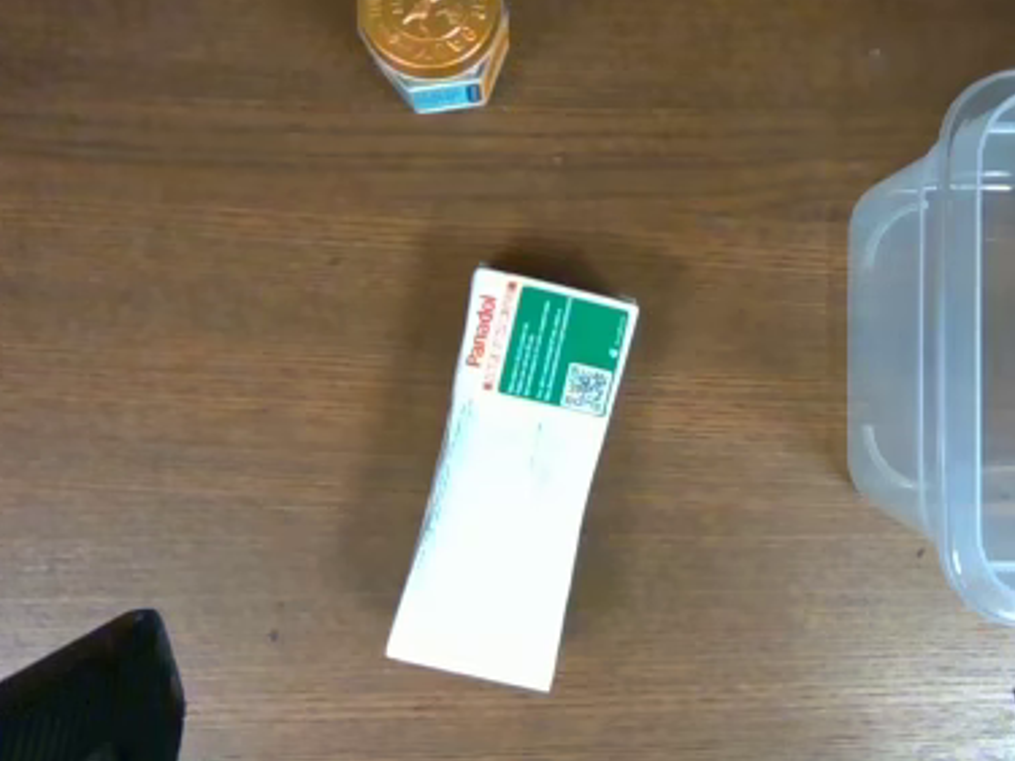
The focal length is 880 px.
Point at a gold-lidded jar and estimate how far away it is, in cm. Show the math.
Position in the image: (431, 12)
Endpoints: (358, 24), (507, 24)
Span in pixels = 507 - 358 = 149 px
Real span ≈ 4.1 cm
Depth = focal length × real span / span in pixels = 880 × 4.1 / 149 = 24.2 cm
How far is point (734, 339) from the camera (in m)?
0.302
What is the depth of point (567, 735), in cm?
29.5
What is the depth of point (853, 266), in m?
0.305
